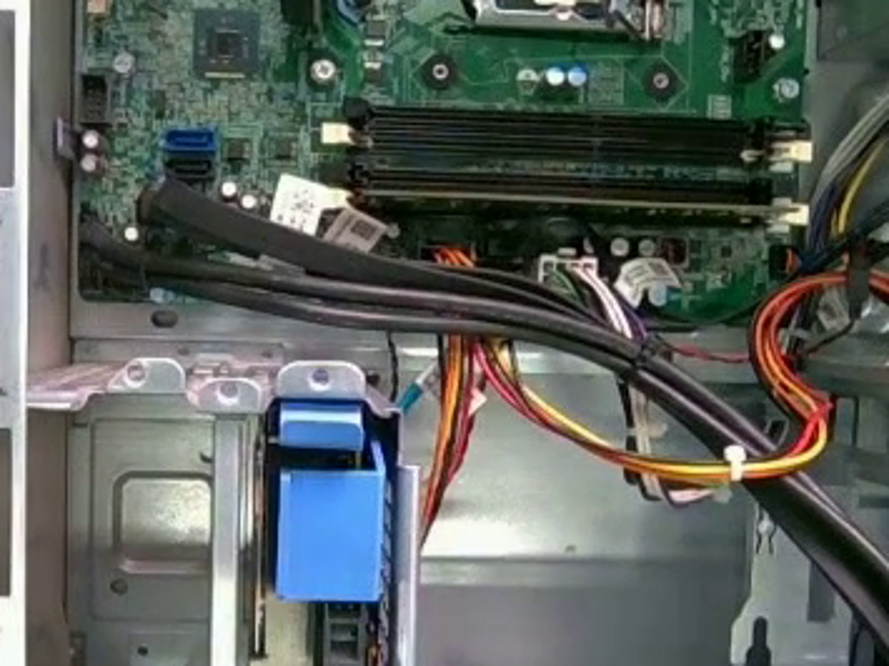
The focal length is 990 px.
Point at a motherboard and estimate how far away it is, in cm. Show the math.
Position in the image: (484, 6)
Edge pixels: (80, 18), (806, 41)
Span in the image = √((806 - 80)² + (41 - 18)²) = 726 px
Physical span ≈ 24.5 cm
Distance = focal length × physical span / span in the image = 990 × 24.5 / 726 = 33.4 cm
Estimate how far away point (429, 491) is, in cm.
28.6
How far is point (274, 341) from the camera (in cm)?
34.0
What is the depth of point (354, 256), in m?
0.263
